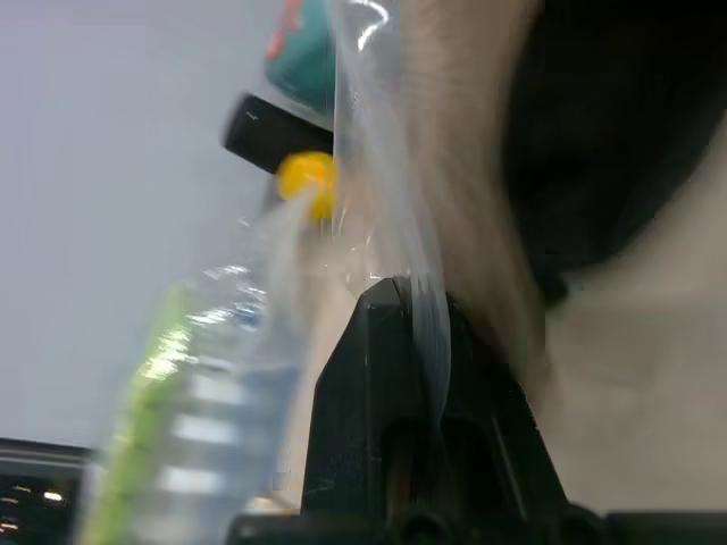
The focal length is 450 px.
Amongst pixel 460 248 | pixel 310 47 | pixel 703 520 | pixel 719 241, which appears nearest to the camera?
pixel 703 520

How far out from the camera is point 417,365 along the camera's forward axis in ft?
0.224

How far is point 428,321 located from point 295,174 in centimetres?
33.7

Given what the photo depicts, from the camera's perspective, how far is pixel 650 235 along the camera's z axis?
144 millimetres

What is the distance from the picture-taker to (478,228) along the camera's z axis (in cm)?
7.7

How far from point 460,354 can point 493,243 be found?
21 millimetres

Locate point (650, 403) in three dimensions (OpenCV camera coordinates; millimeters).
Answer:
(85, 39, 130)

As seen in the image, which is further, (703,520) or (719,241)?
(719,241)

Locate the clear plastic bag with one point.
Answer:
(392, 193)

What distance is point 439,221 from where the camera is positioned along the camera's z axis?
0.076 m

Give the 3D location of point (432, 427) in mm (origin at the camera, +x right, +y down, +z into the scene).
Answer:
(10, 22, 63)

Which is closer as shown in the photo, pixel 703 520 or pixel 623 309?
pixel 703 520

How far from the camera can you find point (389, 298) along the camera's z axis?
0.079 meters

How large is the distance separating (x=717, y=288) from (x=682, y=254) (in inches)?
0.56

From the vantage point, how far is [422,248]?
0.250 feet

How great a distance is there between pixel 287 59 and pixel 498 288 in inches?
14.66

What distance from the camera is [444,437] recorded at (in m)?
0.063

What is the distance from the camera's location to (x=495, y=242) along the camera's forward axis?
7.7 centimetres
